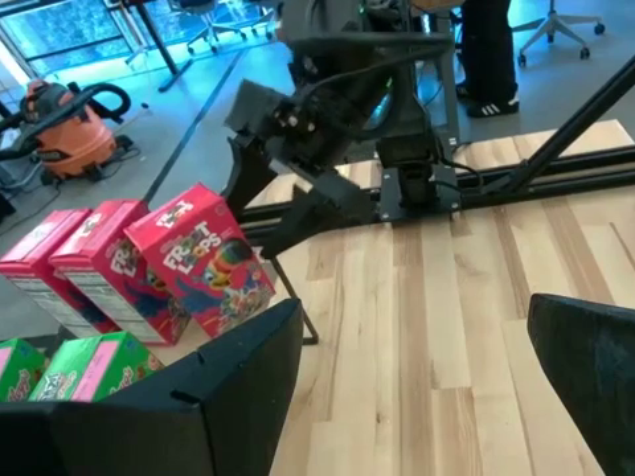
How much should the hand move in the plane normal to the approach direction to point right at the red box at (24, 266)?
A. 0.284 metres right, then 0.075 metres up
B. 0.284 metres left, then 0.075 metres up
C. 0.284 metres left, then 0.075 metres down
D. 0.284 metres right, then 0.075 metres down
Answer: C. 0.284 metres left, then 0.075 metres down
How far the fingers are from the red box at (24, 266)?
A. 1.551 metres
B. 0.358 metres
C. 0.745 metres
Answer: B. 0.358 metres
